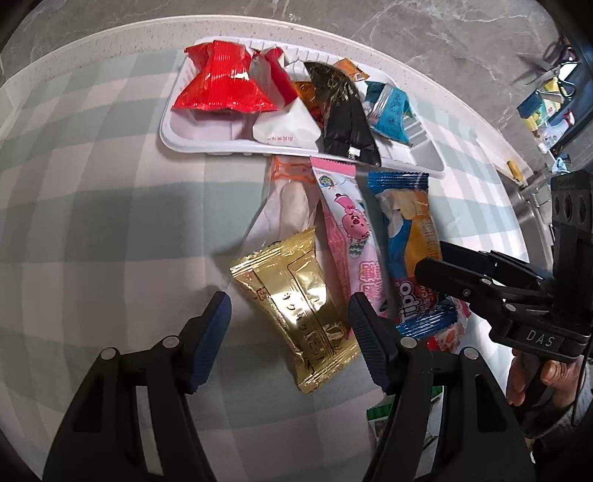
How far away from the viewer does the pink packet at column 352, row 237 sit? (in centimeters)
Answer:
Maybe 15.7cm.
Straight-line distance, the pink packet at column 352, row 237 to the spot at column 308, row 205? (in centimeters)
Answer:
They're about 4.1cm apart.
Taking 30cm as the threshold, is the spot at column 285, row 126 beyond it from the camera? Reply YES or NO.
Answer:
NO.
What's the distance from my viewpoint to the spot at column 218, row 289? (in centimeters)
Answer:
Roughly 14.3cm from the viewpoint.
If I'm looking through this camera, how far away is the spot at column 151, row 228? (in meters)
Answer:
0.140m, roughly.
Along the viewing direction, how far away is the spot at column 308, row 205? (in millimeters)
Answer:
I'd say 171mm.
